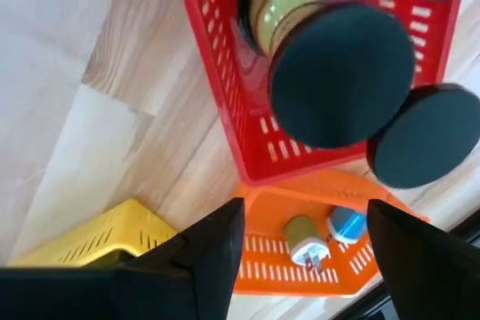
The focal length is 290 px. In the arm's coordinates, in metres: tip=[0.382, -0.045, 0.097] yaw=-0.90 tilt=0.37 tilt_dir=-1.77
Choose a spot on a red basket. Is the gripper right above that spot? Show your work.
Red basket: at (235, 116)
Going straight down, the gripper lands at: (256, 96)
Offset right in the picture ≈ -0.018 m
Offset up in the picture ≈ 0.009 m, after correcting for the viewing angle (in raw pixels, the point is below the landing spot)
Picture right, in the arm's axes = (cos(yaw), sin(yaw)) = (cos(-0.90), sin(-0.90)) = (0.622, -0.783)
Picture up, in the arm's axes = (-sin(yaw), cos(yaw)) = (0.783, 0.622)
Move = offset right × picture right + offset up × picture up = -0.018 × (0.622, -0.783) + 0.009 × (0.783, 0.622) = (-0.004, 0.020) m
New position = tip + move = (0.382, -0.045) + (-0.004, 0.020) = (0.378, -0.025) m
Distance to move = √((-0.004)² + 0.020²) = 0.02040 m
Lined up (within 0.02 m)? 0.02040 ≥ 0.02, so no
